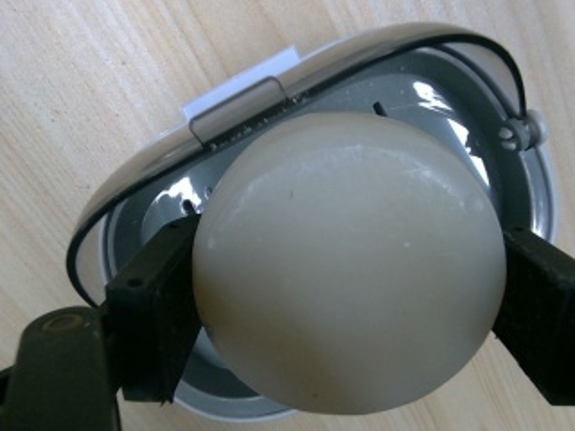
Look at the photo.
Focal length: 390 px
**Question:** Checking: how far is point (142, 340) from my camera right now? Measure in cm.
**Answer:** About 7.0cm

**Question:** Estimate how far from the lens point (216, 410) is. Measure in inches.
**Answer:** About 4.5in

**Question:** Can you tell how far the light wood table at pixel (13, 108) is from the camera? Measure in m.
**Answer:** About 0.138m

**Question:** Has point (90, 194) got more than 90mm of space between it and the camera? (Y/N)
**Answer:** Y

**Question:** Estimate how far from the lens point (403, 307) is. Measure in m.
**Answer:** About 0.076m

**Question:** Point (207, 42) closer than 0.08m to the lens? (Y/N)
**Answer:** N

